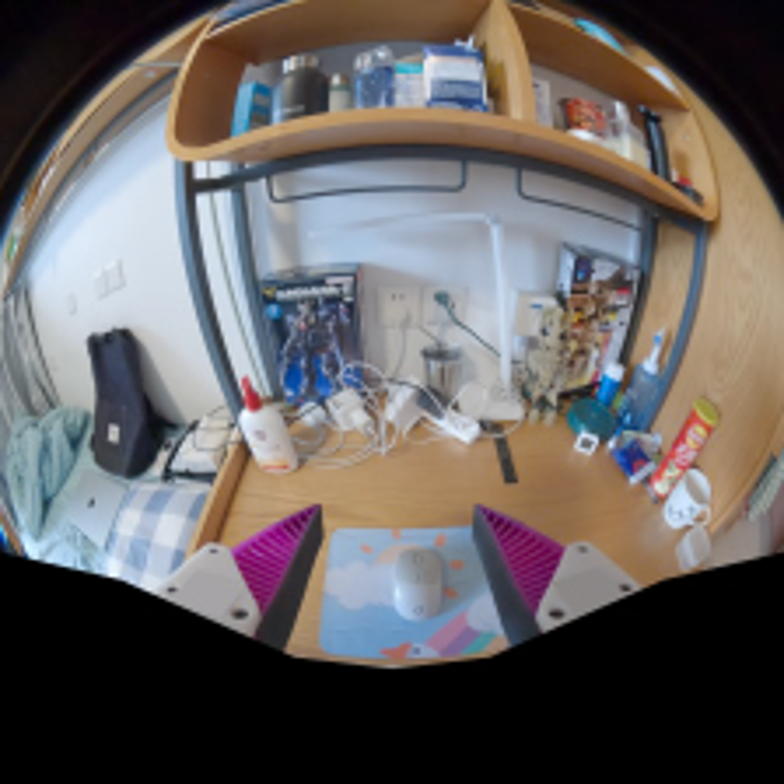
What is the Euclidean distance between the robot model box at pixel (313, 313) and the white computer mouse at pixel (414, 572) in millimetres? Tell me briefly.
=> I get 465 millimeters.
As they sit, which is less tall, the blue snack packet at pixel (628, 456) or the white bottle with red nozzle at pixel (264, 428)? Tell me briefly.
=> The blue snack packet is less tall.
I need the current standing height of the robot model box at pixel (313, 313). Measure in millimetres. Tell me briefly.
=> It stands 305 millimeters high.
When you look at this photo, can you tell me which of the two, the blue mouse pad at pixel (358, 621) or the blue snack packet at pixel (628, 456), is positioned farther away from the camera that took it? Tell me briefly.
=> The blue snack packet sits farther back.
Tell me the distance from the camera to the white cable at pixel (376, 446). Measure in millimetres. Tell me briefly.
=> The white cable at pixel (376, 446) sits about 590 millimeters away.
